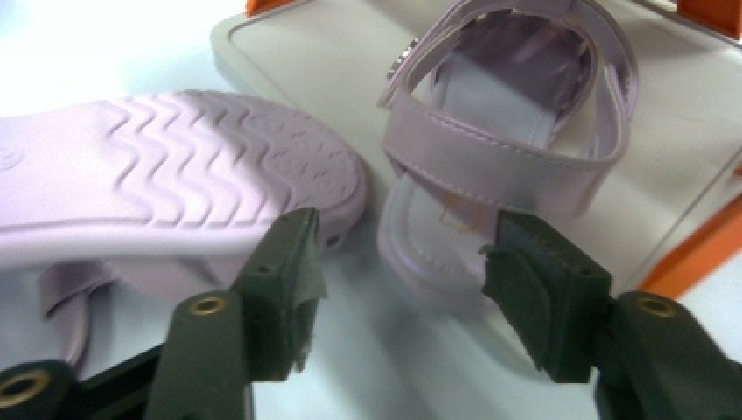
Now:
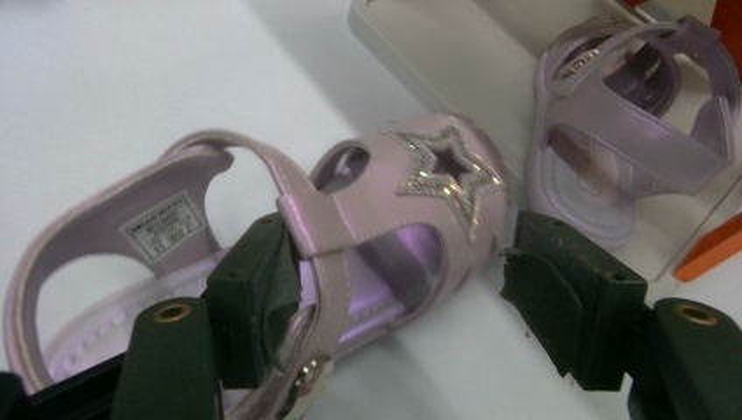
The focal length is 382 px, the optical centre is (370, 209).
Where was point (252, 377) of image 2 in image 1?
on the gripper
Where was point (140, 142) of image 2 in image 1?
out of view
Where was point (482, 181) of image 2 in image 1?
moved
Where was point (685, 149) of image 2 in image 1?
[520, 163]
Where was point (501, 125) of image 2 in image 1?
[380, 149]
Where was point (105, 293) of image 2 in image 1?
out of view
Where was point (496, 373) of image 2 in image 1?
out of view
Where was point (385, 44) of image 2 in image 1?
[244, 79]
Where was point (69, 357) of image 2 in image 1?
out of view
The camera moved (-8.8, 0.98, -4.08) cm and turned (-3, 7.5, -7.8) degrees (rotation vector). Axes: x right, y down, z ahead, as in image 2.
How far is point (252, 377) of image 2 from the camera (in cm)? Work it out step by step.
Match in image 1: it moves with the camera, so can't triangulate
Depth by eye: about 6.8 cm
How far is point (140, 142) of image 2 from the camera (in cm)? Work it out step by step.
Match in image 1: out of view, so can't triangulate
Depth by eye: about 16.4 cm
